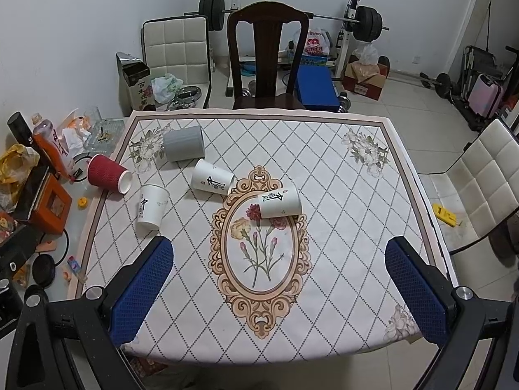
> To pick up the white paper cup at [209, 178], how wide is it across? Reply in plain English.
The real-world width of the white paper cup at [209, 178] is close to 6.1 centimetres.
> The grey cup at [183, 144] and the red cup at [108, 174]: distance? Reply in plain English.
As the crow flies, the grey cup at [183, 144] to the red cup at [108, 174] is 21.3 centimetres.
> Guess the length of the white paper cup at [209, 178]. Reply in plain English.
Lengthwise, the white paper cup at [209, 178] comes in at around 9.7 centimetres.
